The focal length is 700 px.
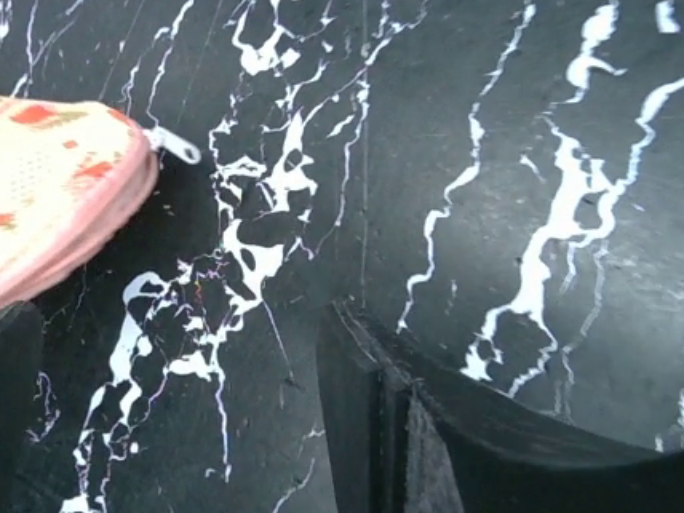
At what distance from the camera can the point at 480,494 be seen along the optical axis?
71 millimetres

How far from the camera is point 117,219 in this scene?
0.230 m

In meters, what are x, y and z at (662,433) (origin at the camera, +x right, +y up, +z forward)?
(0.100, -0.056, 0.242)

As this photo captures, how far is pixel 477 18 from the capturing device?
259 millimetres

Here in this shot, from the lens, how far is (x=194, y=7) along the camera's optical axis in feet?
0.932

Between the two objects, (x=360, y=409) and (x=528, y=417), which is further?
(x=360, y=409)

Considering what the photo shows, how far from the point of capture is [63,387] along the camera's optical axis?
0.292m

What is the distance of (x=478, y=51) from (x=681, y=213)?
85mm

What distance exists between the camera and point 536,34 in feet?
0.835

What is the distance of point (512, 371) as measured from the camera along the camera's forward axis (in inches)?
9.96

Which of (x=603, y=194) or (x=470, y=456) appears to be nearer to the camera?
(x=470, y=456)

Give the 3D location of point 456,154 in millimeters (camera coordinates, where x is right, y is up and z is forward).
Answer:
(39, 37, 259)

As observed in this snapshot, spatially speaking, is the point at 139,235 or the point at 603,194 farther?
the point at 139,235

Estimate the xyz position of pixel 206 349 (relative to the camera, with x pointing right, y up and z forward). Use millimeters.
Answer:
(-55, -38, 278)

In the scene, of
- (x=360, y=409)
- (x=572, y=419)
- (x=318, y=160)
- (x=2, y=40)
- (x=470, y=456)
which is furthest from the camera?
(x=2, y=40)

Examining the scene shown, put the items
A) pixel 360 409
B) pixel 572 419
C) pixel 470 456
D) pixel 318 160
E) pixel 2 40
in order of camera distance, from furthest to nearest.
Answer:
1. pixel 2 40
2. pixel 318 160
3. pixel 572 419
4. pixel 360 409
5. pixel 470 456

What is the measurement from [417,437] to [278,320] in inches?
7.34

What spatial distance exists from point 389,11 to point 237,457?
0.182 m

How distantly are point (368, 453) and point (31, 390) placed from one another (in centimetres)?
7.0

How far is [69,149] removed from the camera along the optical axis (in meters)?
0.248

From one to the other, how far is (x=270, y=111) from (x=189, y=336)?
97mm

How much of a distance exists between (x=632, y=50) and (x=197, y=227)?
6.61 inches

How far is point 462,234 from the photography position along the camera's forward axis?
258 mm
